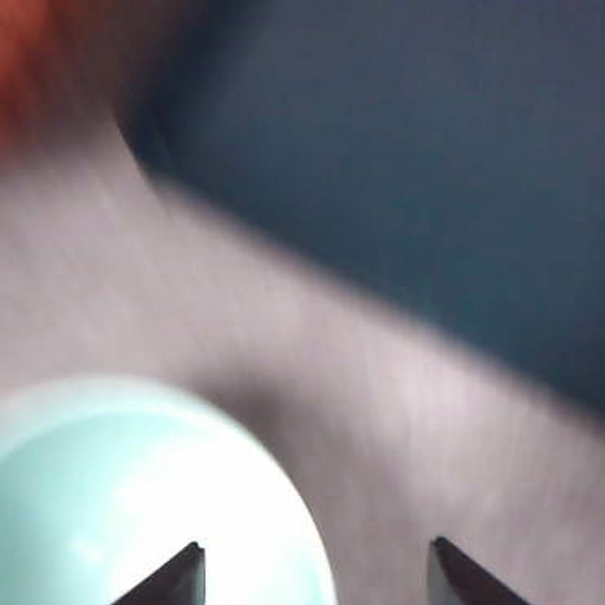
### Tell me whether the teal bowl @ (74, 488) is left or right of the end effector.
left

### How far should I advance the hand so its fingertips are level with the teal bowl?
approx. 89 mm

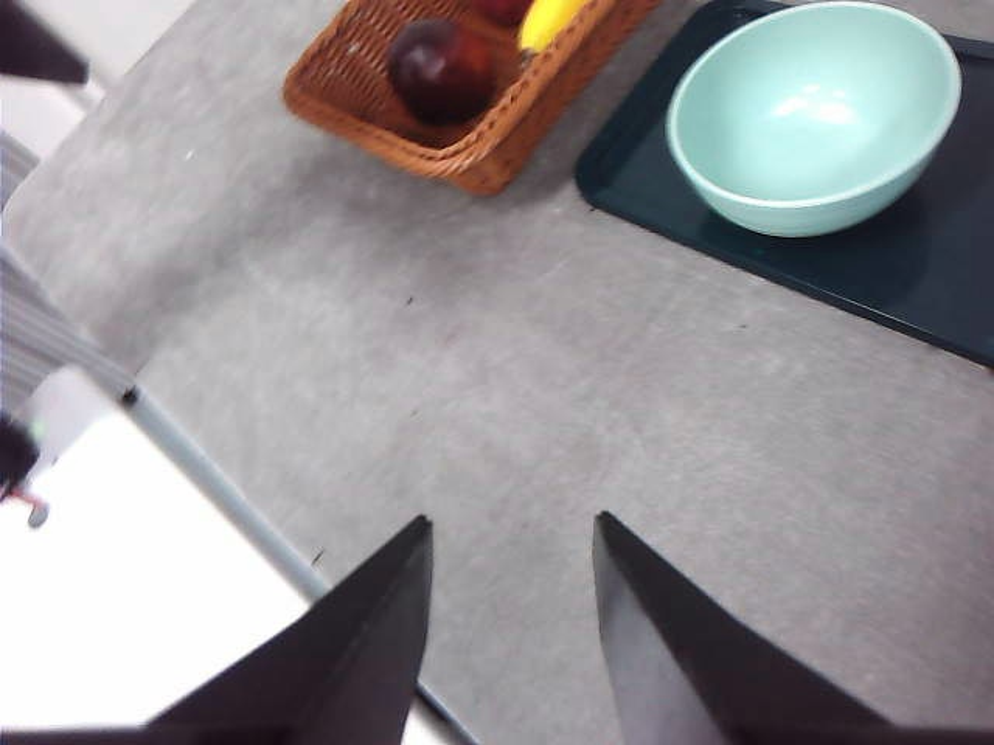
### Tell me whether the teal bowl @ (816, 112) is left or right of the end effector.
right

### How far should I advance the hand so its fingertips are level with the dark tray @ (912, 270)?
approx. 213 mm

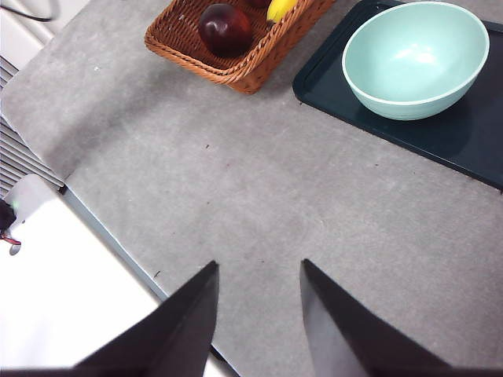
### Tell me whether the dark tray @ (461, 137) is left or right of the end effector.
right

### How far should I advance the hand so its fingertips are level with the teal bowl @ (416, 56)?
approx. 291 mm

